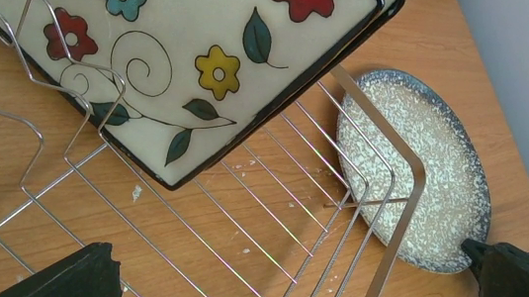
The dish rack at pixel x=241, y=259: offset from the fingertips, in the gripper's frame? 2.0 in left, 7.1 in down, 7.6 in forward.
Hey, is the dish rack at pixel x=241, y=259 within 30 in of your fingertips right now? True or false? True.
